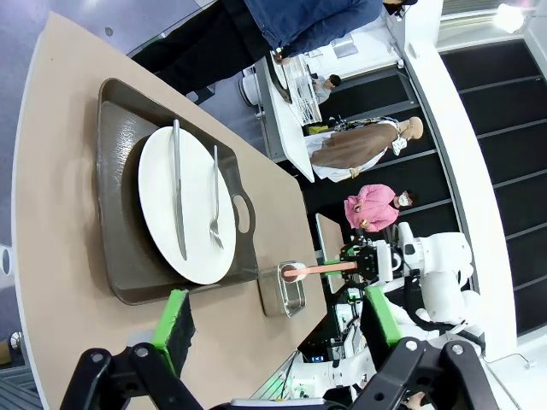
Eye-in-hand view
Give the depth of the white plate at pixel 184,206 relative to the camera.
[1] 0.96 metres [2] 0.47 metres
2
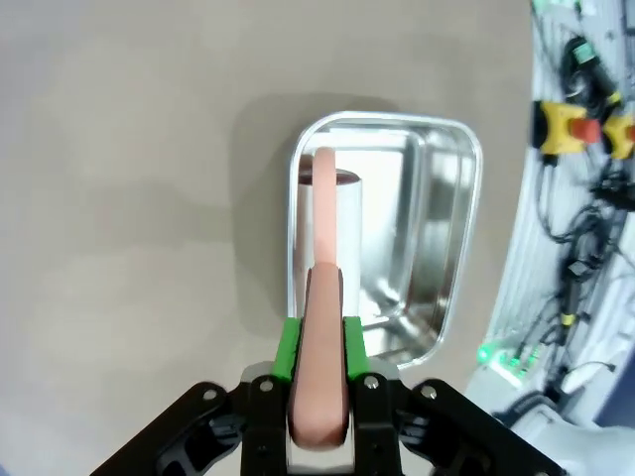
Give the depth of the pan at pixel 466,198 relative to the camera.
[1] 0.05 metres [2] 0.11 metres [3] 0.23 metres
3
